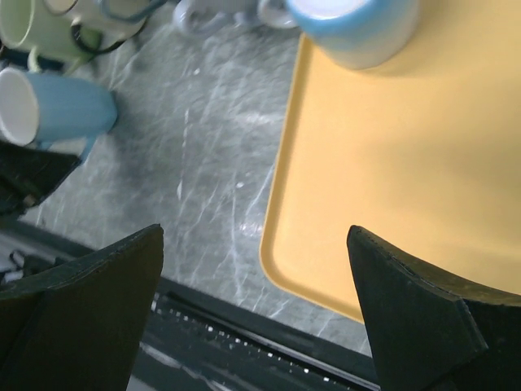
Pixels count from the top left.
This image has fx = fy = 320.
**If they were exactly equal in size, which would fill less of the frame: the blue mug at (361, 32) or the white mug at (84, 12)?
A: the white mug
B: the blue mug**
A

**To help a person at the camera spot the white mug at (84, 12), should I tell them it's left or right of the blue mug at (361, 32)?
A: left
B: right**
A

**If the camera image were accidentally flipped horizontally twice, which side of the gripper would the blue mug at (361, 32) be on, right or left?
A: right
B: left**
A

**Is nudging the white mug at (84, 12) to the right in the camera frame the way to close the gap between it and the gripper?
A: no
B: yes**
B

